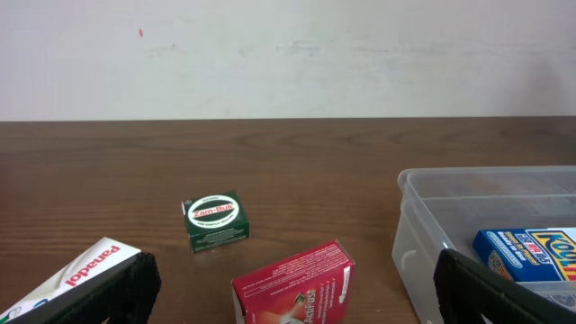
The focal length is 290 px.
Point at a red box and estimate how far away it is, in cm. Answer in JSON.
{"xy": [292, 292], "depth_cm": 19.5}
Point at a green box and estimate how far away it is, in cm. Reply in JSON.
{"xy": [217, 221], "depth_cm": 31.3}
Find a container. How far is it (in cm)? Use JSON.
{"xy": [461, 201], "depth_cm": 28.7}
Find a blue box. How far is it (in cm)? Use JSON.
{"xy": [531, 255], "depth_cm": 27.3}
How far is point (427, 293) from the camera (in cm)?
23.2
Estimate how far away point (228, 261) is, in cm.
29.9
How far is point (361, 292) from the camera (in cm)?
27.3
